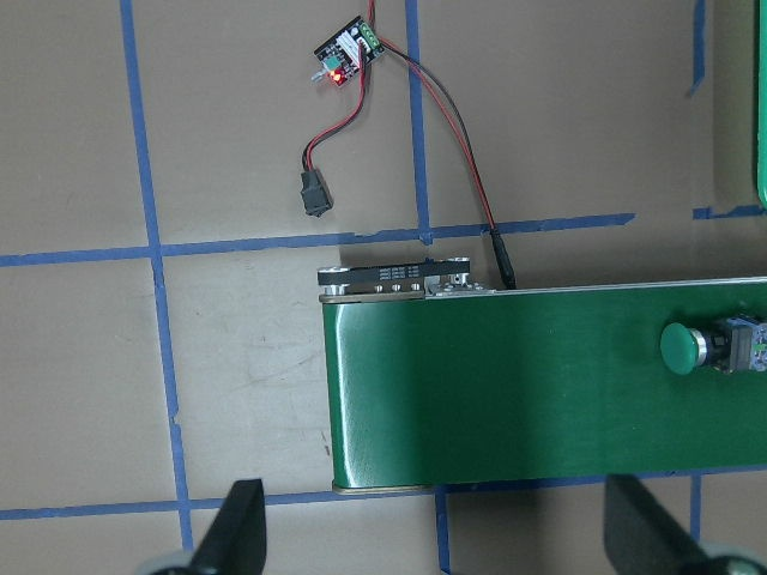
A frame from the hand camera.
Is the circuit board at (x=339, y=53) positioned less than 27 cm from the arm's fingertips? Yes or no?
No

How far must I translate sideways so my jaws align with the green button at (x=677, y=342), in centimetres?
It's 20.5 cm to the right.

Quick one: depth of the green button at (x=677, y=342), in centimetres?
Somewhere near 42.0 cm.

